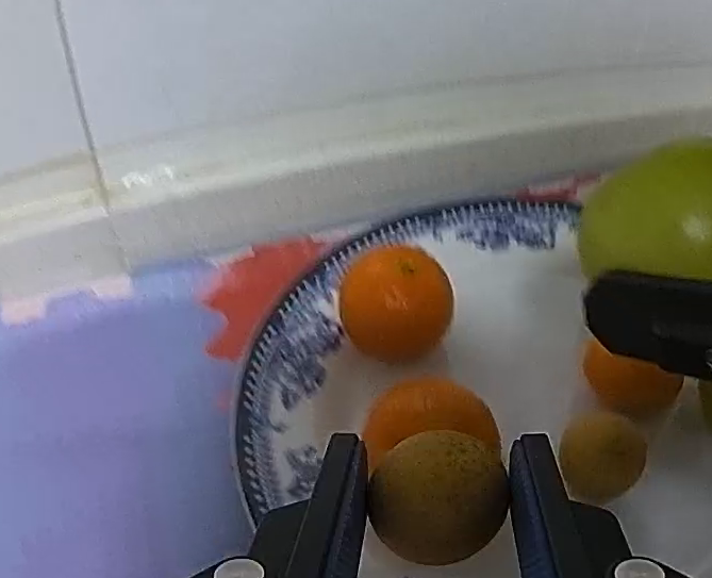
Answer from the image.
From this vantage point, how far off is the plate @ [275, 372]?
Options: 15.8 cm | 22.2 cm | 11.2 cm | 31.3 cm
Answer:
22.2 cm
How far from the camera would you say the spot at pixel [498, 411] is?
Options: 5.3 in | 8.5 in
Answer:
8.5 in
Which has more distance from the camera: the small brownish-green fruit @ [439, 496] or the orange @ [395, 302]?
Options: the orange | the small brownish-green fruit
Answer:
the orange
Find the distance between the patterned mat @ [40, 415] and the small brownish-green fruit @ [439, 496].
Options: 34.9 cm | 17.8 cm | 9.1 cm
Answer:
17.8 cm
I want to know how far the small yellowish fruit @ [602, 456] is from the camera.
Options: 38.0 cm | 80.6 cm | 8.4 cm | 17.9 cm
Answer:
17.9 cm
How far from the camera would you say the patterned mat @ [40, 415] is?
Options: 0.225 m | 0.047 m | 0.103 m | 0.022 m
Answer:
0.225 m
